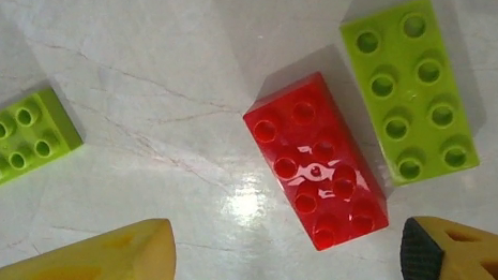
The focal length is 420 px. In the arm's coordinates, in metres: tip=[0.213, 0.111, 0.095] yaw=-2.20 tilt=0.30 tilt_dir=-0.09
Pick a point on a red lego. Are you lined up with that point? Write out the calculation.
Red lego: pixel (300, 131)
Spot straight below the gripper: (315, 141)
Error right in the image ~ -0.006 m
Error up in the image ~ 0.003 m
Image right, in the arm's axes = (cos(yaw), sin(yaw)) = (cos(-2.20), sin(-2.20)) = (-0.589, -0.808)
Image up, in the arm's axes = (-sin(yaw), cos(yaw)) = (0.808, -0.589)
Move = error right * image right + error up * image up = -0.006 * (-0.589, -0.808) + 0.003 * (0.808, -0.589) = (0.006, 0.003) m
New position = tip + move = (0.213, 0.111) + (0.006, 0.003) = (0.219, 0.114) m
Length of the move = sqrt(0.006**2 + 0.003**2) = 0.007 m
Lined up (within 0.02 m)? 0.007 < 0.02, so yes
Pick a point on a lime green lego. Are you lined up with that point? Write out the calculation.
Lime green lego: pixel (395, 45)
Spot straight below the gripper: (315, 141)
Error right in the image ~ 0.027 m
Error up in the image ~ 0.036 m
Image right, in the arm's axes = (cos(yaw), sin(yaw)) = (cos(-2.20), sin(-2.20)) = (-0.589, -0.808)
Image up, in the arm's axes = (-sin(yaw), cos(yaw)) = (0.808, -0.589)
Move = error right * image right + error up * image up = 0.027 * (-0.589, -0.808) + 0.036 * (0.808, -0.589) = (0.013, -0.043) m
New position = tip + move = (0.213, 0.111) + (0.013, -0.043) = (0.226, 0.068) m
Length of the move = sqrt(0.013**2 + (-0.043)**2) = 0.045 m
Lined up (within 0.02 m)? 0.045 >= 0.02, so no
